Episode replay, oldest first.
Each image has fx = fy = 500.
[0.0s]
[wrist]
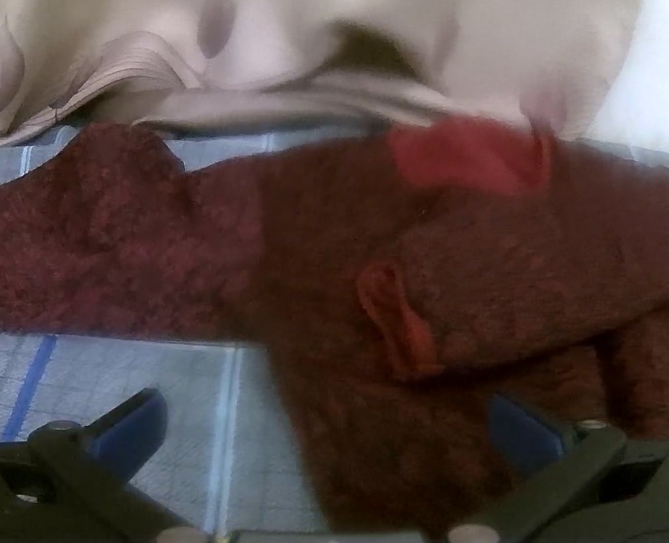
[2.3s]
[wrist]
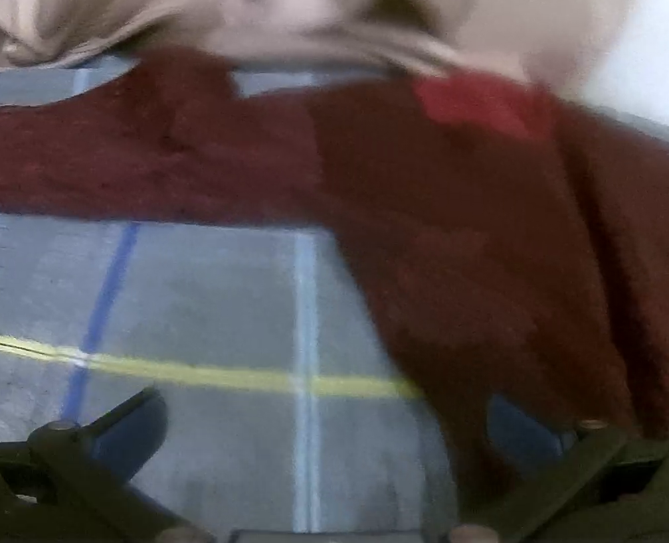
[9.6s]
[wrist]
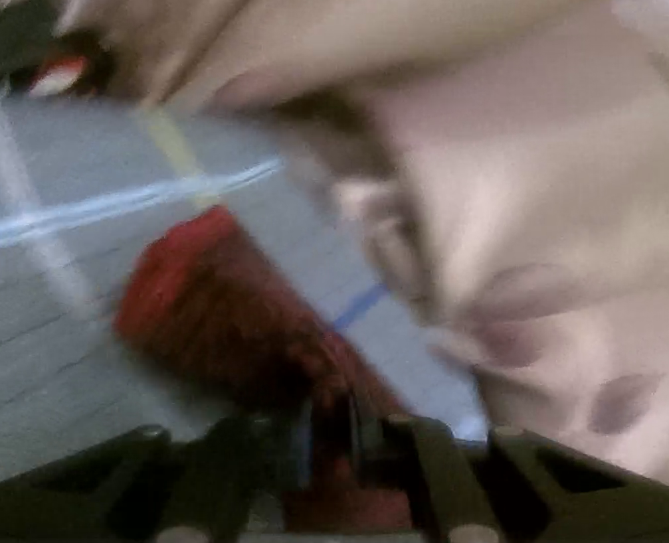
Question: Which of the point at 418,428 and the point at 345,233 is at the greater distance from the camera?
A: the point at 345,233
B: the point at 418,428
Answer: A

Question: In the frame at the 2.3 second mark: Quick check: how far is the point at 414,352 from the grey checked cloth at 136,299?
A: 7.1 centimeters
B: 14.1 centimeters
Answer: B

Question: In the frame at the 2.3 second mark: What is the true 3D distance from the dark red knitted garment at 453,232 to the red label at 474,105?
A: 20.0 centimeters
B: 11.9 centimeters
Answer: A

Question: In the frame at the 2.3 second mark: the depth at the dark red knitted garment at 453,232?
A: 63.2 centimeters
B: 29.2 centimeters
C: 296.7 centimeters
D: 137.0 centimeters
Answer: B

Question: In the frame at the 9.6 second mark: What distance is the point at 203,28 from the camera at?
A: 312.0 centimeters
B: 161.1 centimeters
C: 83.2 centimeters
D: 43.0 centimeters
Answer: D

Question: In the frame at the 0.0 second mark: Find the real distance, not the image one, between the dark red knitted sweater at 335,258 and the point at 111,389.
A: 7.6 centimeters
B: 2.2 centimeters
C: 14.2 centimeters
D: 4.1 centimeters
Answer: C

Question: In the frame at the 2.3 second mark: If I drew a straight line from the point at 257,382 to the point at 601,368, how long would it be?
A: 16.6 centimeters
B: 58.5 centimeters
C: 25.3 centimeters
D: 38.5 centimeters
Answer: A

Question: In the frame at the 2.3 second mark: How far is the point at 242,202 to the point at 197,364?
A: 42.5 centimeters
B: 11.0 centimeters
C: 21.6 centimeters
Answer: B

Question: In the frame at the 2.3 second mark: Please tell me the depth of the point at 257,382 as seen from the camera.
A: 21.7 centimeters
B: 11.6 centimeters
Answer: A

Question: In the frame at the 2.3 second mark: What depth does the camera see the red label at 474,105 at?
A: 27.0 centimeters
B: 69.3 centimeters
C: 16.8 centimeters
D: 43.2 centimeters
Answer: D

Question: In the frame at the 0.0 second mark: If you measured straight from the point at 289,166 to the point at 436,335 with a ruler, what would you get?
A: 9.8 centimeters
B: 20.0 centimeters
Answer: B

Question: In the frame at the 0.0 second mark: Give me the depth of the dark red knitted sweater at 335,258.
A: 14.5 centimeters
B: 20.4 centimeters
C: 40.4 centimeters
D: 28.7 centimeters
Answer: D

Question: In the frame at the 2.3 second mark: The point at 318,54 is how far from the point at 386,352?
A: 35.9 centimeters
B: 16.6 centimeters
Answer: A

